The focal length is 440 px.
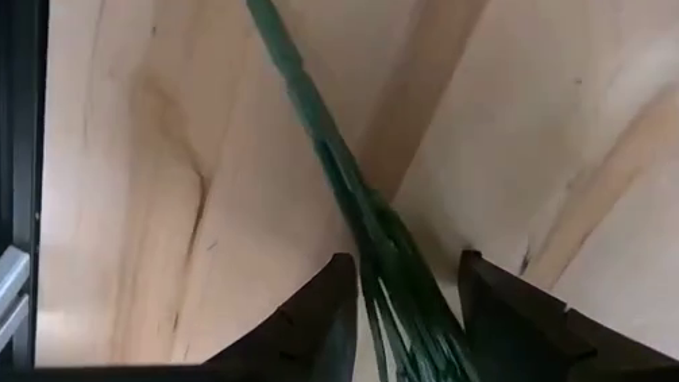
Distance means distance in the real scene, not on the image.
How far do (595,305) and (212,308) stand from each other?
0.091 m

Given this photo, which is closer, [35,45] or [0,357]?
[35,45]

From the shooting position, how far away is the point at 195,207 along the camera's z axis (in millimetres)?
102

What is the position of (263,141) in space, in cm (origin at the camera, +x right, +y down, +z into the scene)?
(-1.5, -1.0, 9.1)

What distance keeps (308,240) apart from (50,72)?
64 mm

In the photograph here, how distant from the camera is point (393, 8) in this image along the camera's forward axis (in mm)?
72

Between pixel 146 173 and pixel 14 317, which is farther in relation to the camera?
pixel 14 317

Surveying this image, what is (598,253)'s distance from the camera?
3.22 inches

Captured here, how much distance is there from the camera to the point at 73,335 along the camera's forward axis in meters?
0.137

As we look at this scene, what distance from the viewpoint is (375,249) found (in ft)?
0.305

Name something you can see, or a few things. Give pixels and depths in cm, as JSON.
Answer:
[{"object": "green stem", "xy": [288, 74], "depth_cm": 8.3}]

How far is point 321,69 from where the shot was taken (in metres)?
0.080

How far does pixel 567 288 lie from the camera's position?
0.282ft

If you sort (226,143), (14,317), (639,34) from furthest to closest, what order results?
1. (14,317)
2. (226,143)
3. (639,34)

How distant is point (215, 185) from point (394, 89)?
46 mm

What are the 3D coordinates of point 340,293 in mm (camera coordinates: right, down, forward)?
(0, 19, 82)

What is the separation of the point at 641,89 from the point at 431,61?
0.036 m

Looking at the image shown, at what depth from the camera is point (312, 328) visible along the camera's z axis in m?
0.068
